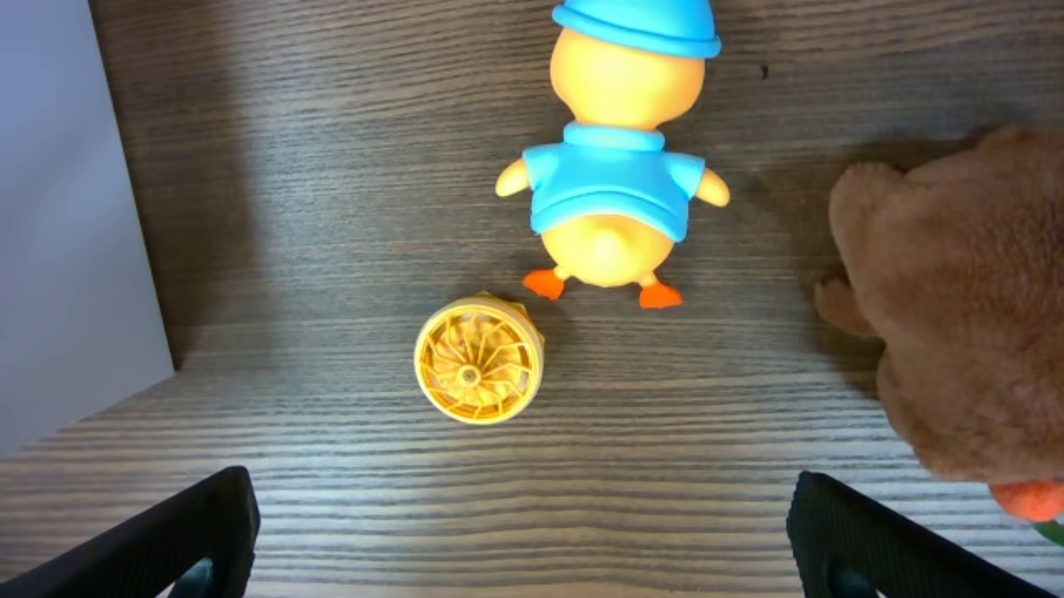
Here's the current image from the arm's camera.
Input: Scanning the picture right to left like Arabic text, which would you reach first, the yellow duck or the brown plush toy?
Output: The brown plush toy
Input: With x set to the brown plush toy's center column, would img[:, :x] contain the yellow toy wheel's center?
Output: Yes
Input: In OpenGL-style texture coordinates with v = 0 at the bottom of the image, which has the greater v, the yellow toy wheel or the yellow duck?
Output: The yellow duck
